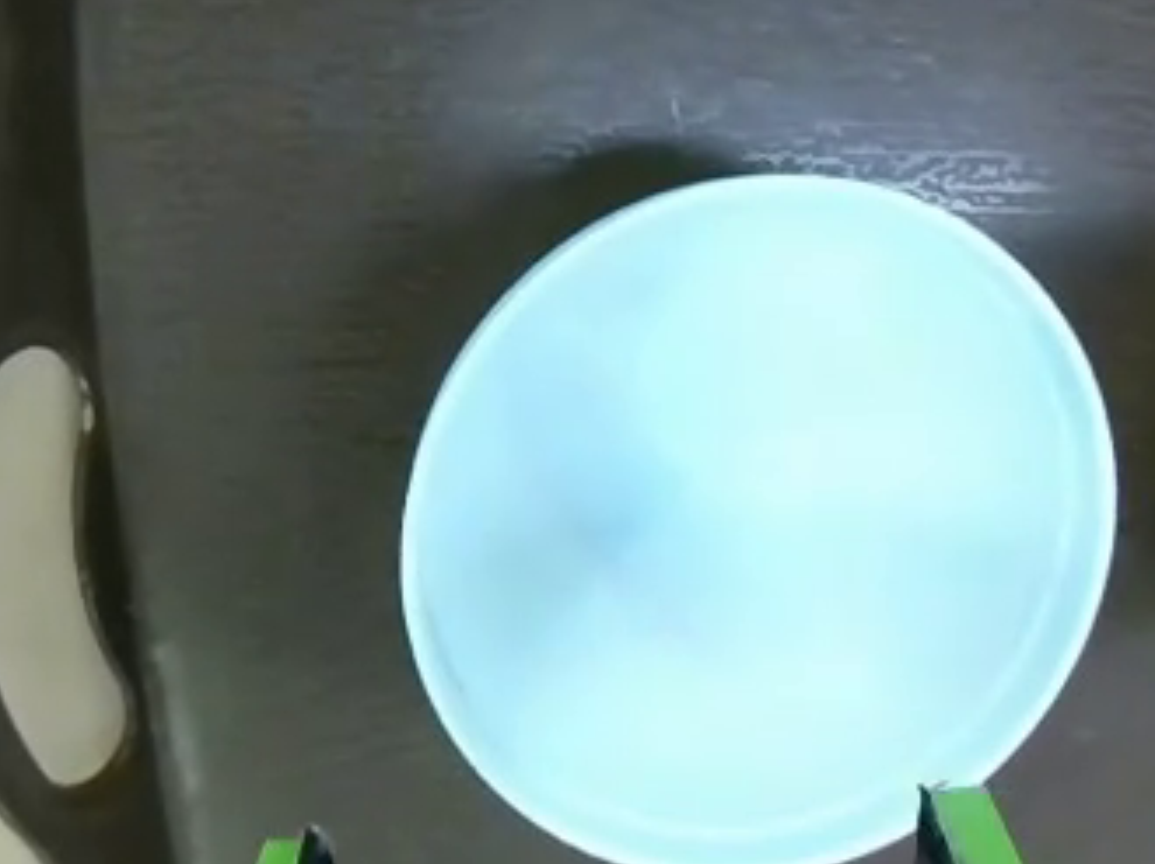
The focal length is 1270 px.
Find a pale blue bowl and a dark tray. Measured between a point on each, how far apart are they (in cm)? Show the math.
Pale blue bowl: at (764, 512), depth ~ 20.8 cm
Dark tray: at (320, 15), depth ~ 21.4 cm
Offset in the image plane ~ 11.5 cm
Depth offset = 21.4 - 20.8 = 0.6 cm
Total distance = sqrt(offset in the image plane**2 + depth offset**2) = sqrt(11.5**2 + 0.6**2) = 11.5 cm
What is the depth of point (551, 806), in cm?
19.5
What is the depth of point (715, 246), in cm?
18.4
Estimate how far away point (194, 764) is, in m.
0.243
